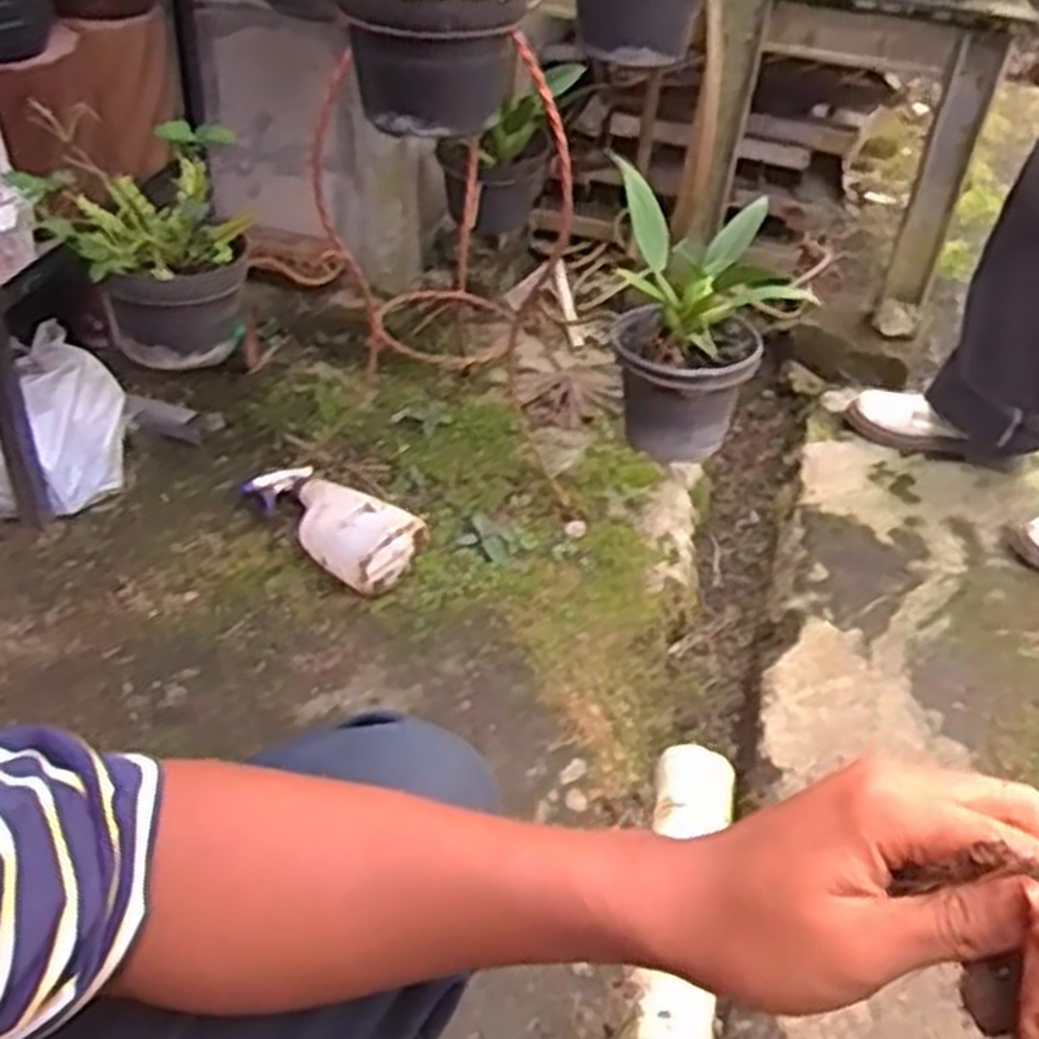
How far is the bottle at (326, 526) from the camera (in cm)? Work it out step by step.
Endpoints: (246, 482), (408, 569)
Real size ~ 23.5 cm
Size in the image = sqrt((408 - 246)**2 + (569 - 482)**2) = 184 px
Focal length ~ 1040 px
Depth = focal length * real size / size in the image = 1040 * 23.5 / 184 = 132.8 cm
